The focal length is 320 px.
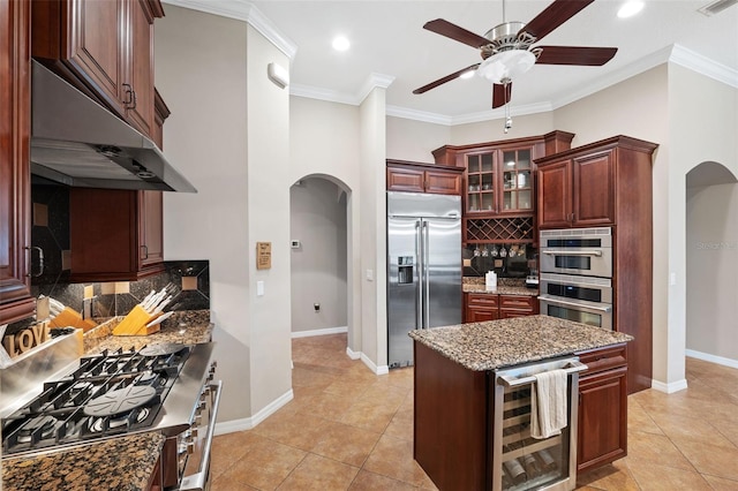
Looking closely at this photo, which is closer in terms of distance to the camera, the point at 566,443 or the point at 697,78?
the point at 566,443

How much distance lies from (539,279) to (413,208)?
5.78ft

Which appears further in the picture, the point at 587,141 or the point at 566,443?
the point at 587,141

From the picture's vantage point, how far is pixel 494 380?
5.19ft

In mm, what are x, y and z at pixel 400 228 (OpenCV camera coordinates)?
(380, -200, 3857)

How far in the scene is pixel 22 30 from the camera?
829 mm

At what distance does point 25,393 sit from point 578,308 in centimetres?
419

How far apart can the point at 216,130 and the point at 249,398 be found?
2.18m

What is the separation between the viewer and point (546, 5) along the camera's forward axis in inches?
104

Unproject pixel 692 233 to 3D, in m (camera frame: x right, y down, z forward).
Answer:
(4.14, -0.15, 4.12)

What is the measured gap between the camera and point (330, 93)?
397 cm

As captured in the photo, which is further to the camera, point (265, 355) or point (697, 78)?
point (697, 78)

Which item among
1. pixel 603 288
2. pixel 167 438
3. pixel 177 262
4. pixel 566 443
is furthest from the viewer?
pixel 603 288

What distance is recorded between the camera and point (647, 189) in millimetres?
3307

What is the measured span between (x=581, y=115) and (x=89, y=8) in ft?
15.8

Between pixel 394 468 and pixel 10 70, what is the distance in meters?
2.57

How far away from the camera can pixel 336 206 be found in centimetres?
541

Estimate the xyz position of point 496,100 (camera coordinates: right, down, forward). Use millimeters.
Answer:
(1068, -1213, 2701)

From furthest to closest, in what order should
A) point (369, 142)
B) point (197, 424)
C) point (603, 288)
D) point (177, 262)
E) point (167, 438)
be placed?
point (369, 142) > point (603, 288) > point (177, 262) > point (197, 424) > point (167, 438)

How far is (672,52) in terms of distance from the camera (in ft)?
10.4

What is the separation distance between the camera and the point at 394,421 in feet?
8.95

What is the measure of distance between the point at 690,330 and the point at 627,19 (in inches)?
151

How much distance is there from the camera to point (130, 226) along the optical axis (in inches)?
74.0
